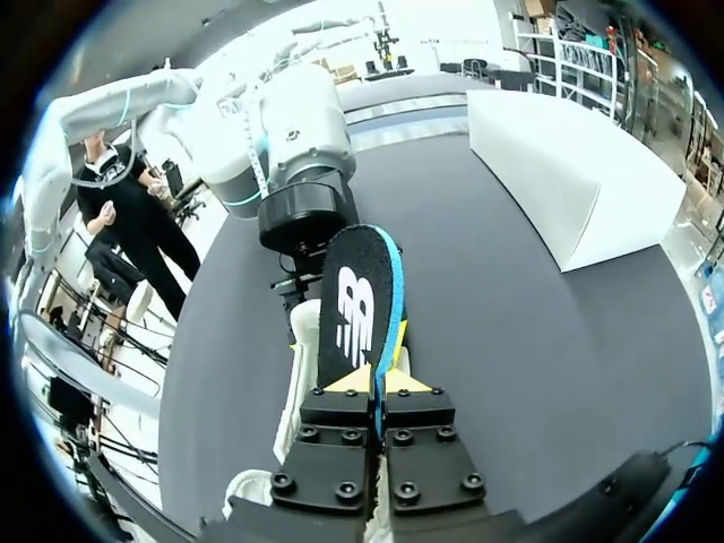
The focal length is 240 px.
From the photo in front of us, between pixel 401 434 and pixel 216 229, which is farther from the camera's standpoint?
pixel 216 229

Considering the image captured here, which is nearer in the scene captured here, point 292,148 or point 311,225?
point 311,225

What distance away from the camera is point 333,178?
0.628 feet

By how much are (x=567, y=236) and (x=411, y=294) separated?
0.679ft

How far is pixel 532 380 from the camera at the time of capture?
0.18 meters

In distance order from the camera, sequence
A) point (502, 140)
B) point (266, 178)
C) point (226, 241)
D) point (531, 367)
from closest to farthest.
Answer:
point (531, 367), point (266, 178), point (502, 140), point (226, 241)

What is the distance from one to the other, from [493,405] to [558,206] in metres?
0.23

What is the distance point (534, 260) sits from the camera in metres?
0.26

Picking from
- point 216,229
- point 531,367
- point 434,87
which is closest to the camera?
point 531,367

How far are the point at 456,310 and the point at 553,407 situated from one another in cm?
15.6

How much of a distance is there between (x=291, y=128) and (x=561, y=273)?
36.1 cm

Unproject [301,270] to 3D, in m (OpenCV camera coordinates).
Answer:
(-0.074, -0.007, 0.219)

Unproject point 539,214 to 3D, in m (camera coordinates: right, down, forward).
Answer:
(0.222, -0.089, 0.267)

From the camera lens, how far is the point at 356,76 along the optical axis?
2.80m

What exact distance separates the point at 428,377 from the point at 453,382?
2.6 cm

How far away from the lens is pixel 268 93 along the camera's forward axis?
0.21 meters

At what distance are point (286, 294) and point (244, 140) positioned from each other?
192mm

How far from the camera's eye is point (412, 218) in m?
0.36

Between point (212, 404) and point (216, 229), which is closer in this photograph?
point (212, 404)

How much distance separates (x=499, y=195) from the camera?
0.35 metres

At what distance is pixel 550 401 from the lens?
0.544ft

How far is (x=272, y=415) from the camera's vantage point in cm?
22.5

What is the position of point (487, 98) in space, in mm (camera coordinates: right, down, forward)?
(192, -320, 301)
